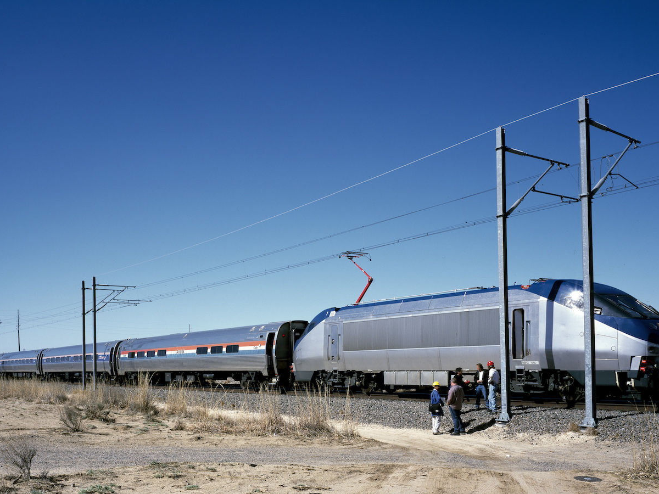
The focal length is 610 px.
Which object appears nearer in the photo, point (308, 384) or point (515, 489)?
point (515, 489)

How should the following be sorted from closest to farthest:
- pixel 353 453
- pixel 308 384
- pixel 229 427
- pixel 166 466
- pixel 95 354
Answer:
pixel 166 466
pixel 353 453
pixel 229 427
pixel 308 384
pixel 95 354

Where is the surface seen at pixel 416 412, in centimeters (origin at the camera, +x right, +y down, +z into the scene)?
(246, 470, 1734)

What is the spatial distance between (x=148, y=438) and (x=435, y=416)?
23.2 feet

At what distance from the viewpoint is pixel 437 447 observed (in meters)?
13.3

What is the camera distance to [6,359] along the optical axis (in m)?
62.5

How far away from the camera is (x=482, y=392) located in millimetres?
17470

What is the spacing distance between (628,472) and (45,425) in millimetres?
15013

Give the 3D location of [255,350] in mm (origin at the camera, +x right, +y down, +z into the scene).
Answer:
(-3754, 5252, 30607)

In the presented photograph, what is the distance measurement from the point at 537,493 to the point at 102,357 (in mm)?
43835

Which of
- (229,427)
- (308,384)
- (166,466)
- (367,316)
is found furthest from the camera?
(308,384)

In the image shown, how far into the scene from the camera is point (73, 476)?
9.05 m

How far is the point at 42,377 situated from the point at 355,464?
170 feet

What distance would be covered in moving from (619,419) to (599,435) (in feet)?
2.86

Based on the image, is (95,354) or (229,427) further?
(95,354)

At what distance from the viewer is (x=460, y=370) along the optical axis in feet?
55.3

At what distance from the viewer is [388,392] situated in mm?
24101

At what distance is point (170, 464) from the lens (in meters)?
10.3

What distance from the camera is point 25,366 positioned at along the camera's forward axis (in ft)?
192

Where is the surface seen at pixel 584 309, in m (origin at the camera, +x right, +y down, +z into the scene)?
(5.85, 1.45, 14.28)

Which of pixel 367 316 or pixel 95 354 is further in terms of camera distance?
pixel 95 354

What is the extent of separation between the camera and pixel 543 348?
17233mm

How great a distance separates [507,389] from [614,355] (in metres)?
2.98
